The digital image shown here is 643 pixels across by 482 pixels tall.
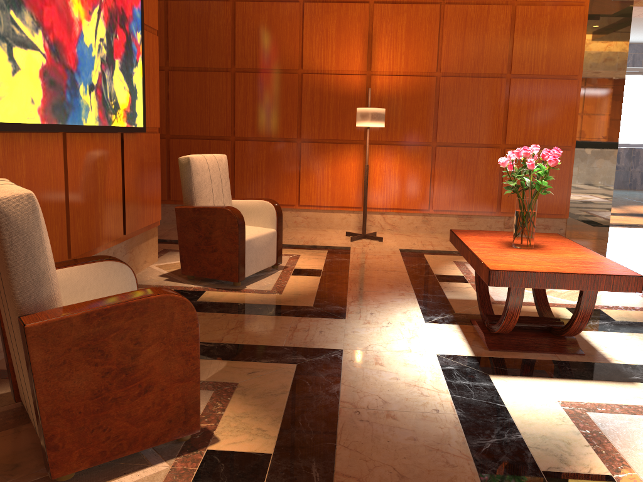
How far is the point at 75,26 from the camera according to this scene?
125 inches

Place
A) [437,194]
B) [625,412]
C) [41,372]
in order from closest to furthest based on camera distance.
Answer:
[41,372] < [625,412] < [437,194]

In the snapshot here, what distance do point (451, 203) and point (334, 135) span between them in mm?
1620

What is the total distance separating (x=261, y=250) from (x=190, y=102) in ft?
9.81

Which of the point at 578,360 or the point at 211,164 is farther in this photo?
the point at 211,164

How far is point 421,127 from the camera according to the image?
6.53m

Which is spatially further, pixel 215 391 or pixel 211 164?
pixel 211 164

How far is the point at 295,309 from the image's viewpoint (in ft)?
12.1

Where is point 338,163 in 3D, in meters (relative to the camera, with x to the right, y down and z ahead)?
(0.20, -0.66, 6.66)

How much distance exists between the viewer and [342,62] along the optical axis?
21.3 ft

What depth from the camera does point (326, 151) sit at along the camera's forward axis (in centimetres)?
665

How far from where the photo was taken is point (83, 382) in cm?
179

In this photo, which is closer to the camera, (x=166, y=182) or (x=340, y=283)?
(x=340, y=283)

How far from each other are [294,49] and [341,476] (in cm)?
542

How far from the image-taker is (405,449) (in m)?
2.08

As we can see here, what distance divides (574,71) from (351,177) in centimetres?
281

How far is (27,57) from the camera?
274 cm

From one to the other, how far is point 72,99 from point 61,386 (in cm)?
196

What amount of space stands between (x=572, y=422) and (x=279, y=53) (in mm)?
5258

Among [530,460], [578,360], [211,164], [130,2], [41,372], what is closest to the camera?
[41,372]

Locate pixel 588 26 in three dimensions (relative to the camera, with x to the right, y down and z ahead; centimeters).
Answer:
(301, -218, 628)

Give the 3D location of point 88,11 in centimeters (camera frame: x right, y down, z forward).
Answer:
(-139, -124, 333)

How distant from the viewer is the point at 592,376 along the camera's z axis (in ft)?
9.09
